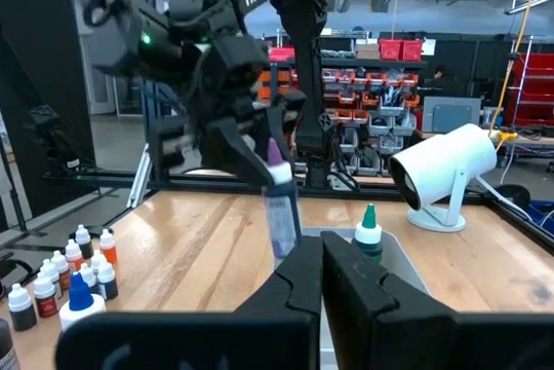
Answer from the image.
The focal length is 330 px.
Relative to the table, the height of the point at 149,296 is 0 mm.
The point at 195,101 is 229 mm above the table.
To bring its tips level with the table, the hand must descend 209 mm.
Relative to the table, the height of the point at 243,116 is 215 mm.
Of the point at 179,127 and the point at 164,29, the point at 179,127 is lower.
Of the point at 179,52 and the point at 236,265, the point at 236,265 is lower.
